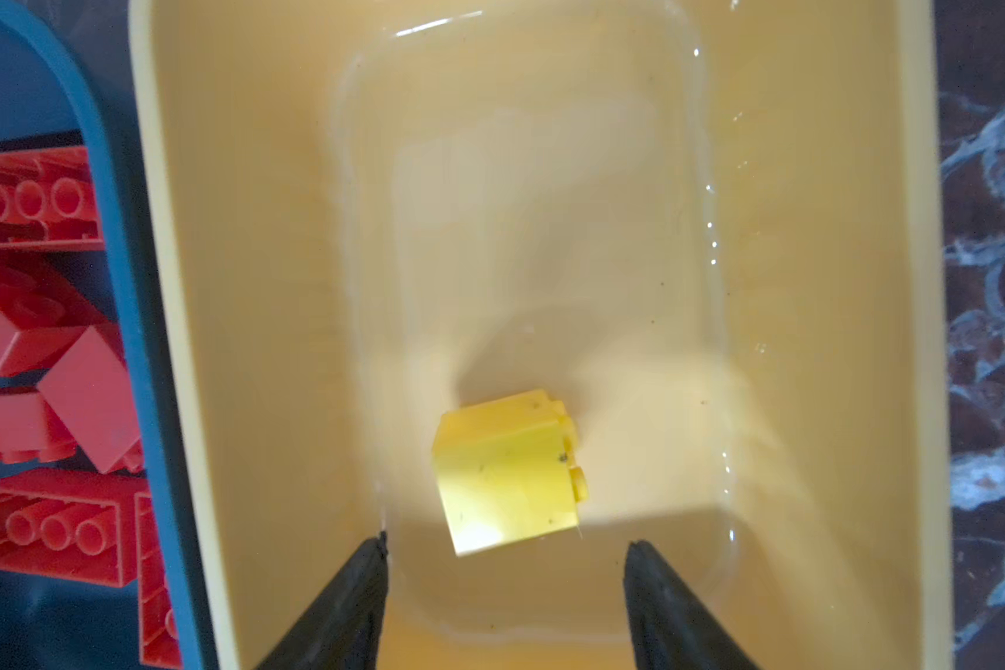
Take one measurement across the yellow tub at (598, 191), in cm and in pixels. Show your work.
Actual span ≈ 16.4 cm
Edge pixels: (167, 329), (942, 329)
Span in pixels = 942 − 167 = 775 px
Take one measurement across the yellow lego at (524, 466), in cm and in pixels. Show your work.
Actual span ≈ 4.2 cm
Edge pixels: (438, 487), (574, 454)
Span in pixels = √((574 − 438)² + (487 − 454)²) = 140 px
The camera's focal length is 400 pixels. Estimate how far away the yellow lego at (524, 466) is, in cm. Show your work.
Distance from the camera = focal length × actual span / span in pixels = 400 × 4.2 / 140 = 12.0 cm
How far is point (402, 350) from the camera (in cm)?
15.3
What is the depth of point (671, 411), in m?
0.143
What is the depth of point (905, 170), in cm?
7.3
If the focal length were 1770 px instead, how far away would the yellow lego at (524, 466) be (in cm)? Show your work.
Distance from the camera = focal length × actual span / span in pixels = 1770 × 4.2 / 140 = 53.1 cm
